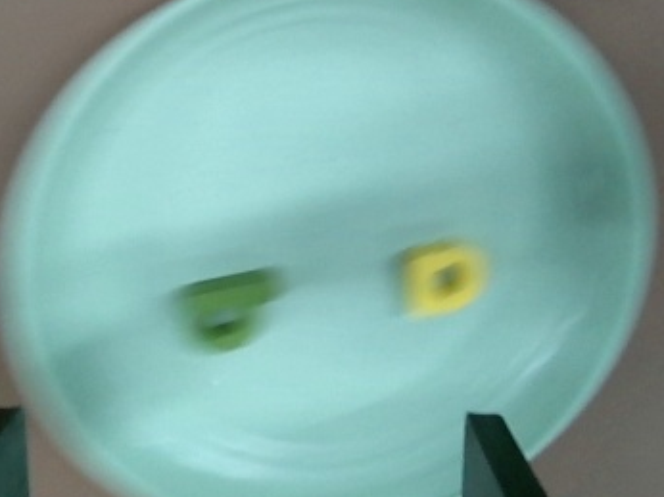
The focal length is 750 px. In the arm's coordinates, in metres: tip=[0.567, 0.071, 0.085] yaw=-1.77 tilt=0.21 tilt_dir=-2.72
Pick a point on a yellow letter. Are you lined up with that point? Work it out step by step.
Yellow letter: pixel (440, 277)
Going straight down, the gripper lands at: (233, 268)
Gap right in the image ≈ 0.071 m
Gap up in the image ≈ -0.008 m
Image right, in the arm's axes = (cos(yaw), sin(yaw)) = (cos(-1.77), sin(-1.77)) = (-0.198, -0.980)
Image up, in the arm's axes = (-sin(yaw), cos(yaw)) = (0.980, -0.198)
Move = gap right × image right + gap up × image up = 0.071 × (-0.198, -0.980) + (-0.008) × (0.980, -0.198) = (-0.022, -0.068) m
Target = tip + move = (0.567, 0.071) + (-0.022, -0.068) = (0.545, 0.003) m
Distance to move = √((-0.022)² + (-0.068)²) = 0.071 m
Lined up (within 0.02 m)? 0.071 ≥ 0.02, so no
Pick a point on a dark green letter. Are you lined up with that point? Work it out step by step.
Dark green letter: pixel (227, 309)
Going straight down, the gripper lands at: (233, 268)
Gap right in the image ≈ -0.002 m
Gap up in the image ≈ -0.014 m
Image right, in the arm's axes = (cos(yaw), sin(yaw)) = (cos(-1.77), sin(-1.77)) = (-0.198, -0.980)
Image up, in the arm's axes = (-sin(yaw), cos(yaw)) = (0.980, -0.198)
Move = gap right × image right + gap up × image up = -0.002 × (-0.198, -0.980) + (-0.014) × (0.980, -0.198) = (-0.013, 0.005) m
Target = tip + move = (0.567, 0.071) + (-0.013, 0.005) = (0.554, 0.076) m
Distance to move = √((-0.013)² + 0.005²) = 0.014 m
Lined up (within 0.02 m)? 0.014 < 0.02, so yes
